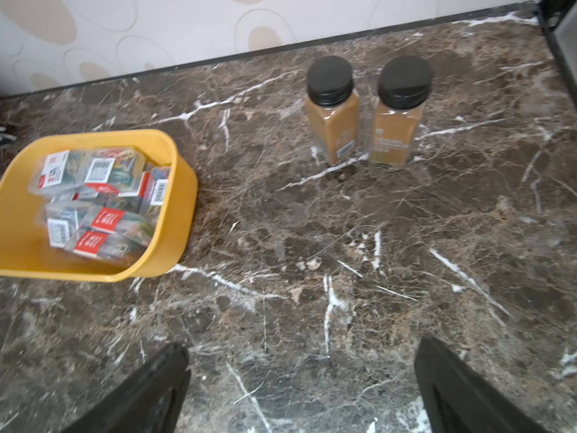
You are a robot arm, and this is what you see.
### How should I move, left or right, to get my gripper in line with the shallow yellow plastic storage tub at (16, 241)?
Left

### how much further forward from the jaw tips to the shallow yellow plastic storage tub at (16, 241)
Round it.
20 centimetres

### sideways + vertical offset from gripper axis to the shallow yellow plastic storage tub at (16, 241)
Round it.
Left 37 centimetres, down 8 centimetres

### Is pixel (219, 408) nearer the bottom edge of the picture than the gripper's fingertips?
Yes

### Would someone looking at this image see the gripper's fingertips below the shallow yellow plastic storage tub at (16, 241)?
Yes

